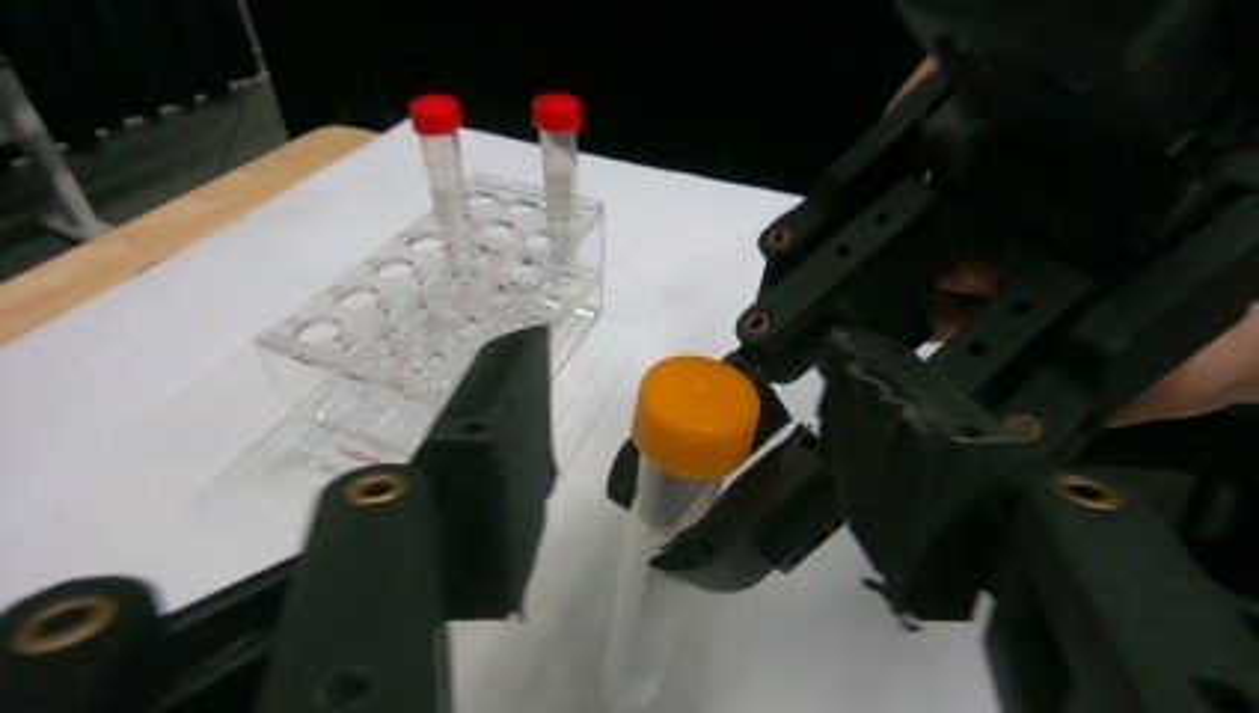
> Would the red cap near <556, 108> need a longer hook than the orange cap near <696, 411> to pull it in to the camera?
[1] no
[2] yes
2
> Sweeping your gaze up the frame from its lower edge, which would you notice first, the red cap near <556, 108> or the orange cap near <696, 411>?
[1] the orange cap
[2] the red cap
1
